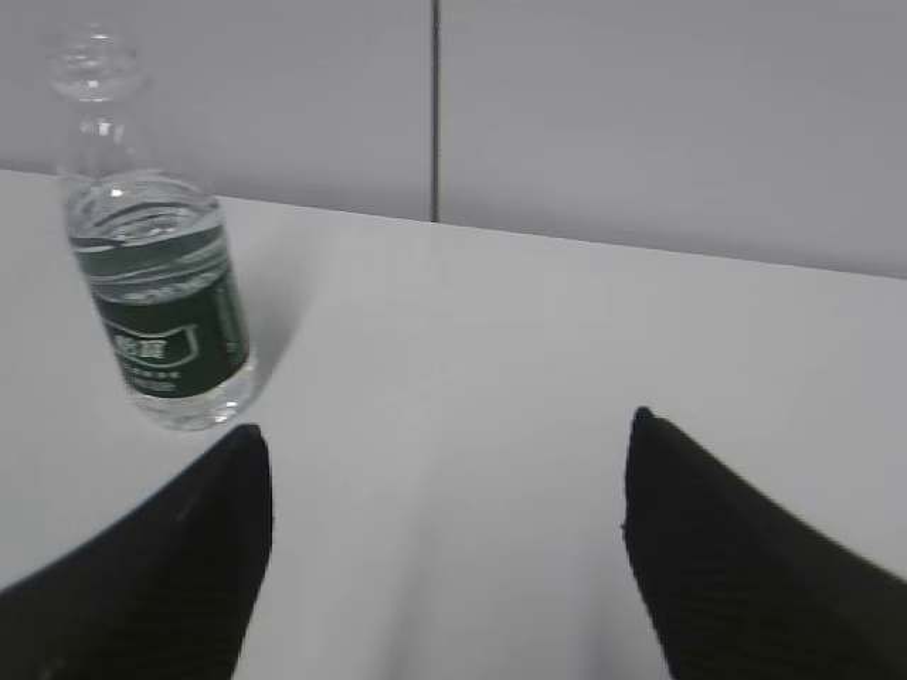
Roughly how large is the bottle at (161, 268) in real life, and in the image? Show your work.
Physical size ~ 17.5 cm
Edges: (68, 33), (223, 422)
Apparent size = sqrt((223 - 68)**2 + (422 - 33)**2) = 419 px
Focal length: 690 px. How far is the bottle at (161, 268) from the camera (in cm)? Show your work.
Distance from the camera = focal length * physical size / apparent size = 690 * 17.5 / 419 = 28.8 cm
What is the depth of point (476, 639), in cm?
25.9
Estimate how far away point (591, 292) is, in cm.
43.7
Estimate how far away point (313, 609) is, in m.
0.266
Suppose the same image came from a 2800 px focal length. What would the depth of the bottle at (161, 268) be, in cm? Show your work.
Distance from the camera = focal length * physical size / apparent size = 2800 * 17.5 / 419 = 116.9 cm
